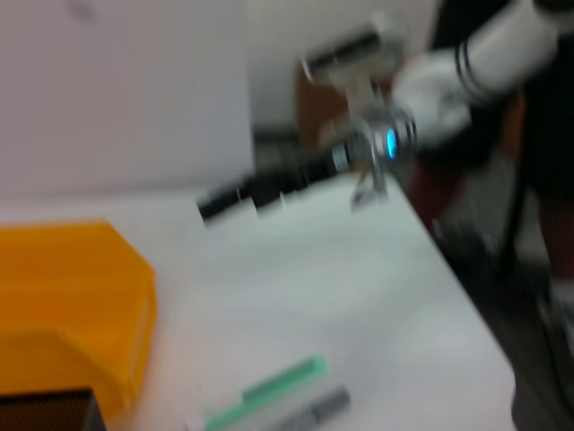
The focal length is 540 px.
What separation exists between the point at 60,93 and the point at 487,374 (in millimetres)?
622

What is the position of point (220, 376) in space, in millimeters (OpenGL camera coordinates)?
(-53, -140, -482)

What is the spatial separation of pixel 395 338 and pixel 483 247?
111.1 centimetres

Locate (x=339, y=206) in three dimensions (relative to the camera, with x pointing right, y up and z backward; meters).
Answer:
(0.083, 0.016, -0.773)

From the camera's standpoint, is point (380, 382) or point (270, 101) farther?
point (270, 101)

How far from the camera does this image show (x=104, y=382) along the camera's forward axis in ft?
1.268

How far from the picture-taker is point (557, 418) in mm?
1131

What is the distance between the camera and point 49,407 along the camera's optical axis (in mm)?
331

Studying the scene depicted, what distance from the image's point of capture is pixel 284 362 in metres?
0.495

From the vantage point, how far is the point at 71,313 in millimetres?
513

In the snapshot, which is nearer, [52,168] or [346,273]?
[346,273]

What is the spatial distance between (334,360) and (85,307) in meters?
0.234

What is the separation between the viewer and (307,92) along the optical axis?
272.5cm

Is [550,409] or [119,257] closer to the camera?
[119,257]

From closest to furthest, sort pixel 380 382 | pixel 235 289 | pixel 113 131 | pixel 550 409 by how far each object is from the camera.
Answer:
pixel 380 382, pixel 235 289, pixel 113 131, pixel 550 409

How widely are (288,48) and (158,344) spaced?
8.277 feet

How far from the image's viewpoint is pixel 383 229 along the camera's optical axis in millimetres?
708

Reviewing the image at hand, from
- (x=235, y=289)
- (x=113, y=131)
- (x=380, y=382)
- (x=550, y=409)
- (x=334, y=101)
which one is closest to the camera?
(x=380, y=382)

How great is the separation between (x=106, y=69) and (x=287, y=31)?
2.207 m

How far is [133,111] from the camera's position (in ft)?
2.514

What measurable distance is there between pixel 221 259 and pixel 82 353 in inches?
11.77

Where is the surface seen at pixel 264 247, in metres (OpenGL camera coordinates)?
(-0.021, -0.037, -0.682)

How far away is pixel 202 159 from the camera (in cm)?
81.5
